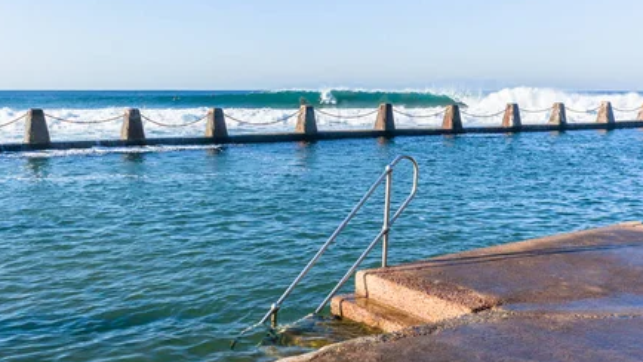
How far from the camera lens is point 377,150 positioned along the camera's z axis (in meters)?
21.2

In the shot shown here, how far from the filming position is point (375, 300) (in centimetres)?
538

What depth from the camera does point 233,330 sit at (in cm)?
577

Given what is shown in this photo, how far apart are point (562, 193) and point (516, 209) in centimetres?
249

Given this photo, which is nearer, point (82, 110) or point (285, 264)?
point (285, 264)

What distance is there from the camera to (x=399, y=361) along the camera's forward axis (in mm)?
3719

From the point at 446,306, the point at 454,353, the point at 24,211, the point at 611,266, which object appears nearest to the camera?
the point at 454,353

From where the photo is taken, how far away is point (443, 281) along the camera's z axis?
5224 mm

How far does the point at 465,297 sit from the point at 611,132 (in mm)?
29697

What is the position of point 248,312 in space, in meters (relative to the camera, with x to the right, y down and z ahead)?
(-0.72, 1.28, 6.19)

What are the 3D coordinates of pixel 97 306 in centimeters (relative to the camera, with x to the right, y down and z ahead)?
(-224, 125, 623)

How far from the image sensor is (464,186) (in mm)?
13966

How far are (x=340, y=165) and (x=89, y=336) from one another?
12124 mm

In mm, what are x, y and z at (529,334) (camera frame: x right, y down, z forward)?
(1335, 987, 4177)

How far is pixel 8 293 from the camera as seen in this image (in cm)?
655

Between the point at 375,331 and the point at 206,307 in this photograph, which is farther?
the point at 206,307

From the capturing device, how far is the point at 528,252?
20.2ft

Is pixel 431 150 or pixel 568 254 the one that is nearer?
pixel 568 254

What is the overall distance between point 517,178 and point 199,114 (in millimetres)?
32346

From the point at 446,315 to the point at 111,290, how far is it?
12.2 ft

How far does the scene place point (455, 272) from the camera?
18.0 feet

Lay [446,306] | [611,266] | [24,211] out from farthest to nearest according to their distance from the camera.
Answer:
[24,211], [611,266], [446,306]

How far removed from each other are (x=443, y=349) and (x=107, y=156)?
1619 cm
